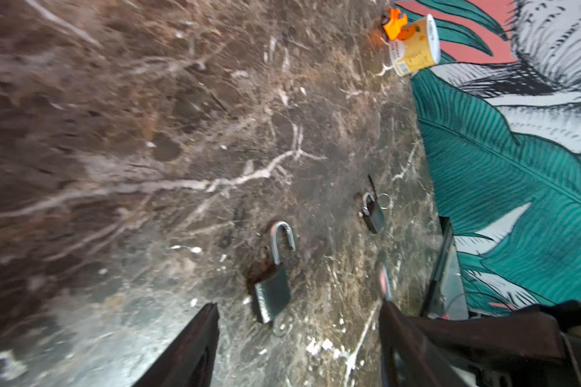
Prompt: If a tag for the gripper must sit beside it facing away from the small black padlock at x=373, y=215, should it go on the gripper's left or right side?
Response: left

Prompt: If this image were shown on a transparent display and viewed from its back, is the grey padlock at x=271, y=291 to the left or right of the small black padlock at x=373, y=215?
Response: right

